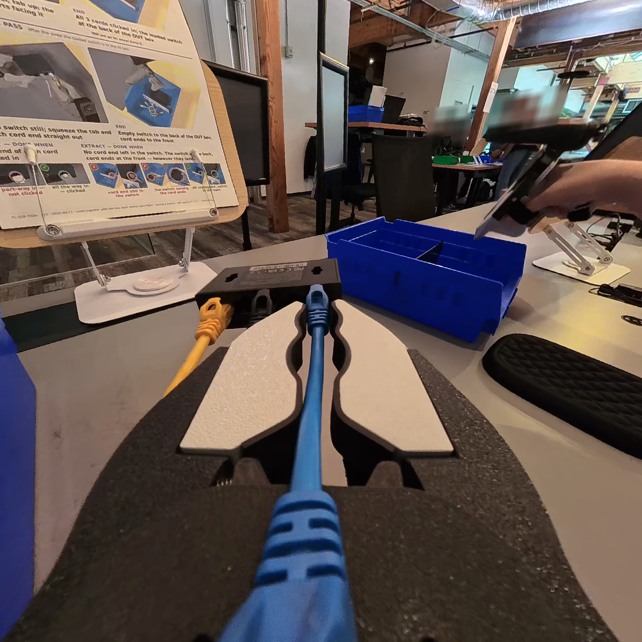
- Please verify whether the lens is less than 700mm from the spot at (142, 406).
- Yes.
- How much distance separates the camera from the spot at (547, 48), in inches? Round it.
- 196in.
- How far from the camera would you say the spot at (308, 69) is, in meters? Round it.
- 4.54m.
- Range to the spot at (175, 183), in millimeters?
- 393mm.
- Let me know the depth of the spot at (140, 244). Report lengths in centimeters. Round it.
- 279cm.
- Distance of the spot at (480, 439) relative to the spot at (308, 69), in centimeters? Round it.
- 619cm.
